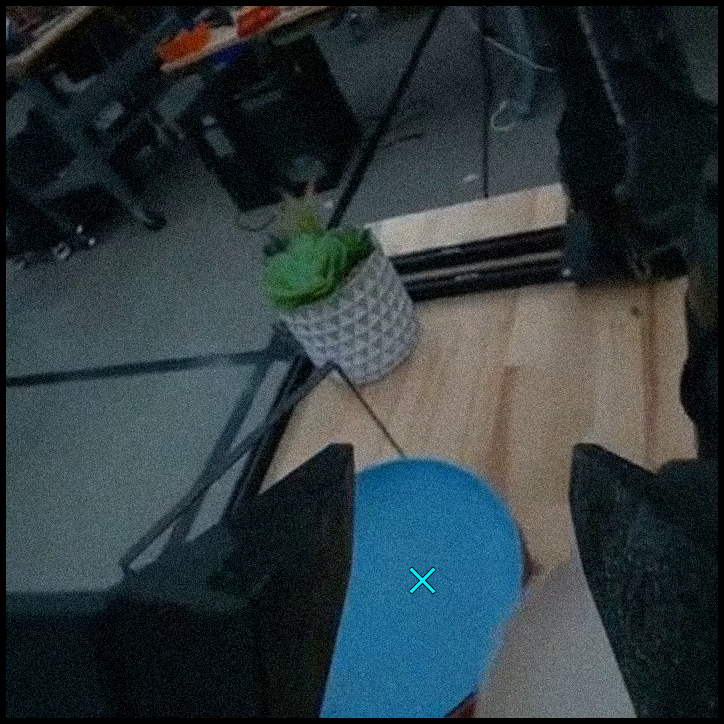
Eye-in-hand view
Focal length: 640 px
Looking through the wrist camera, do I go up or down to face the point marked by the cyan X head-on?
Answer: down
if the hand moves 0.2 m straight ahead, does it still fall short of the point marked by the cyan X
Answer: yes
